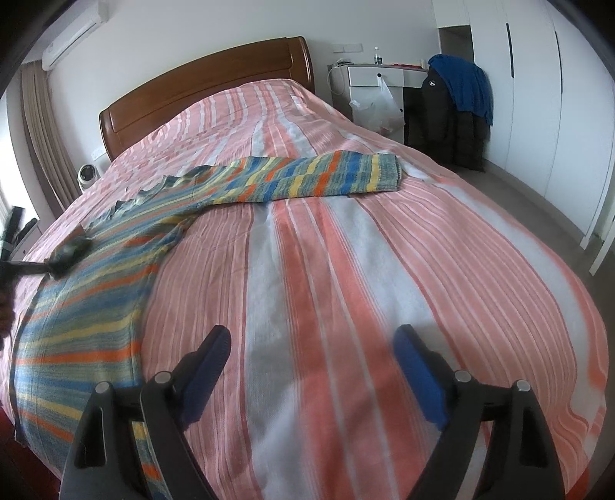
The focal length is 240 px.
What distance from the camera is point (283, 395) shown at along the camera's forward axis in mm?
102

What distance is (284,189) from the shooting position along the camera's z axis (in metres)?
0.254

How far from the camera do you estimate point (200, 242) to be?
0.213m

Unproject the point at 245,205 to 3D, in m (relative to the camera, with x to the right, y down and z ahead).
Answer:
(-0.075, -0.066, 0.257)

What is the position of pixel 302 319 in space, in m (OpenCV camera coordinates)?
(-0.005, 0.032, 0.136)

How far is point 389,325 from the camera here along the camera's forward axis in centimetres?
12.4

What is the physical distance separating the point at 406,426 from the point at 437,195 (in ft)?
0.604

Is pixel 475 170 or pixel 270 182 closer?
pixel 270 182

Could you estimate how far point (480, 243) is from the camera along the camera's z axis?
13.9cm

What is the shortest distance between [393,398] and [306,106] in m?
1.259

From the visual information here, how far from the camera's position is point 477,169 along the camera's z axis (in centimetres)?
142.0

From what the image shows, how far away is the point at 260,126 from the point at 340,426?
0.751 meters

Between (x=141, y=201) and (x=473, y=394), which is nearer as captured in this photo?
(x=473, y=394)

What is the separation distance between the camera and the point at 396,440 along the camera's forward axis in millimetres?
77

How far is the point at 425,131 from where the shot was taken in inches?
53.14

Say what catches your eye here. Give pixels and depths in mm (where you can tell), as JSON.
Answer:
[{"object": "striped sweater", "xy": [87, 293]}, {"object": "pink striped bed", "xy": [345, 269], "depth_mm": 160}]

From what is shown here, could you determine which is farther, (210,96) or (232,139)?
(210,96)

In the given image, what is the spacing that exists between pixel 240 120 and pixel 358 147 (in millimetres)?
965
